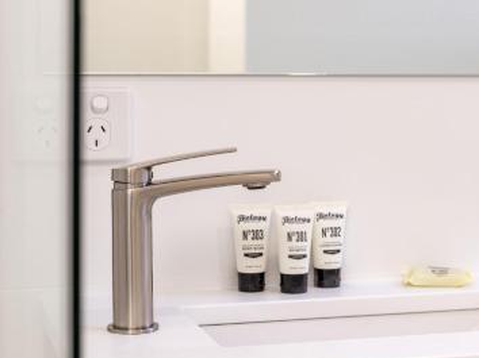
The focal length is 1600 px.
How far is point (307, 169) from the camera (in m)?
1.619
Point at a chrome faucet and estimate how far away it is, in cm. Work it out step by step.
Position in the image: (141, 231)
Opposite edges: (108, 330), (198, 151)
Apparent size = √((198 − 108)² + (330 − 151)²) = 200 px
Physical size ≈ 17.5 cm
Distance from the camera = focal length × physical size ÷ apparent size = 1600 × 17.5 ÷ 200 = 140.0 cm
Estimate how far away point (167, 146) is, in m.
1.574
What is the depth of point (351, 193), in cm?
163.4
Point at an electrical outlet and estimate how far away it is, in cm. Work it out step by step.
Position in the image: (106, 124)
Opposite edges: (106, 88), (106, 160)
Apparent size = 160 − 88 = 72 px
Physical size ≈ 6.9 cm
Distance from the camera = focal length × physical size ÷ apparent size = 1600 × 6.9 ÷ 72 = 153.3 cm
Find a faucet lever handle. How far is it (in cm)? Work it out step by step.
Position in the image: (146, 166)
Opposite edges: (111, 179), (234, 147)
Apparent size = √((234 − 111)² + (179 − 147)²) = 127 px
Physical size ≈ 11.1 cm
Distance from the camera = focal length × physical size ÷ apparent size = 1600 × 11.1 ÷ 127 = 139.8 cm
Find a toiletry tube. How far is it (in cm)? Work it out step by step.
Position in the image: (294, 246)
Opposite edges: (294, 206), (294, 292)
Apparent size = 292 − 206 = 86 px
Physical size ≈ 8.4 cm
Distance from the camera = focal length × physical size ÷ apparent size = 1600 × 8.4 ÷ 86 = 156.3 cm
